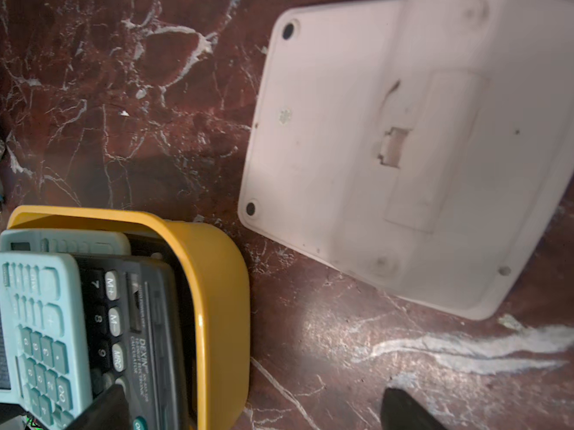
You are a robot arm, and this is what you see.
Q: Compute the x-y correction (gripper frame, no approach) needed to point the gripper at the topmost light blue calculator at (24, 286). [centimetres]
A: left: 16.2; down: 3.2
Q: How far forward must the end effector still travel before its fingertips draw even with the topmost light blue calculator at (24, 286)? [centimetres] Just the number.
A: 10.5
